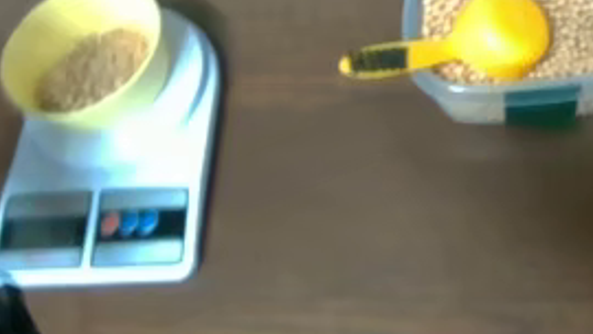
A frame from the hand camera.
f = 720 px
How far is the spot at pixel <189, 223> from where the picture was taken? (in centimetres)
About 50.5 centimeters.
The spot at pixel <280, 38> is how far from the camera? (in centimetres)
About 58.0 centimeters.
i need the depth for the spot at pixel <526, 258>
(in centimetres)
About 44.9 centimeters.
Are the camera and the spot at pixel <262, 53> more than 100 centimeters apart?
No.
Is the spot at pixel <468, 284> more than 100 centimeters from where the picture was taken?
No.
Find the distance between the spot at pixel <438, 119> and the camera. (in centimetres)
About 50.9 centimeters.
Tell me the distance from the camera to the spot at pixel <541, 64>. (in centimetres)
About 46.0 centimeters.
